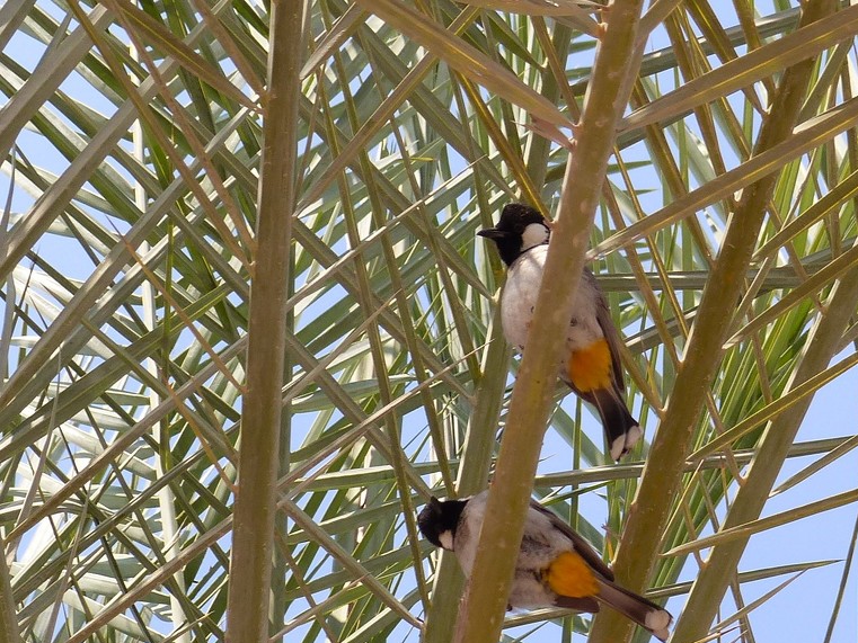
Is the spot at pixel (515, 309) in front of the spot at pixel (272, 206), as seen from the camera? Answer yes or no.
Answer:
no
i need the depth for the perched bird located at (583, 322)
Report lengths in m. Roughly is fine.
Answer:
1.3
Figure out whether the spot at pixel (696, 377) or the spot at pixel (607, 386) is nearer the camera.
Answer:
spot at pixel (696, 377)
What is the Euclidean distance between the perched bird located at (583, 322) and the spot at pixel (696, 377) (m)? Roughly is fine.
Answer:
0.4
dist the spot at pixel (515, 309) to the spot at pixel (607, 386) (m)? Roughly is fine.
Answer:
0.1
